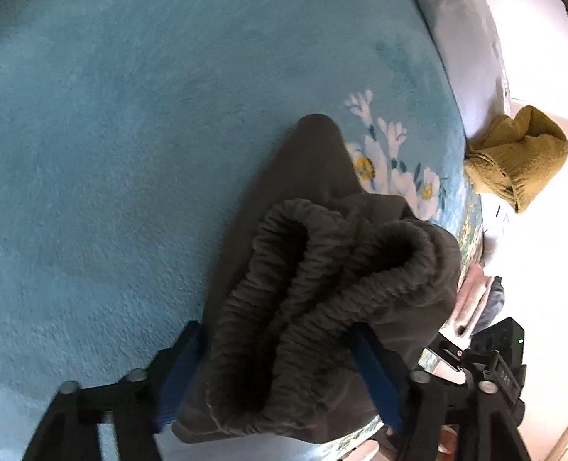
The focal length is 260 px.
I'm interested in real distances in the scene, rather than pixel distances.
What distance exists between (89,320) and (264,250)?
0.308ft

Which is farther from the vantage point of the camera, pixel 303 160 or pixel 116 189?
pixel 303 160

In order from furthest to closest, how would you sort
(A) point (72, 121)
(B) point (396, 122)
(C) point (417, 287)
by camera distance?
(B) point (396, 122) > (C) point (417, 287) > (A) point (72, 121)

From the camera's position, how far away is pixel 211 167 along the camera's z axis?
0.373ft

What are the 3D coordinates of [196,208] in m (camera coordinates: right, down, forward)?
(-0.040, -0.011, 0.114)

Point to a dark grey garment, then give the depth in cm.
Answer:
[312,296], 11.4 cm

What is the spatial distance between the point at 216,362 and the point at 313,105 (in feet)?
0.498

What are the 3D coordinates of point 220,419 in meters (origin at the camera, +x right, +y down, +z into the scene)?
(-0.032, 0.097, 0.102)

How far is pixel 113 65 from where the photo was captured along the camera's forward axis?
7.3cm

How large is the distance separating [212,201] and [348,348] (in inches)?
3.75

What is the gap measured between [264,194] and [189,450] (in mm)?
202

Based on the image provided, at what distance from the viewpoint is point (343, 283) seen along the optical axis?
0.117 metres

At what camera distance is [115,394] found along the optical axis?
58 mm

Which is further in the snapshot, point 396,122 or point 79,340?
point 396,122

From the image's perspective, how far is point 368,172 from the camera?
184mm

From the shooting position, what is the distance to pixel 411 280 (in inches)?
3.97

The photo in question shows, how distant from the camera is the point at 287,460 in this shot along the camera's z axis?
0.805 feet

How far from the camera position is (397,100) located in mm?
188
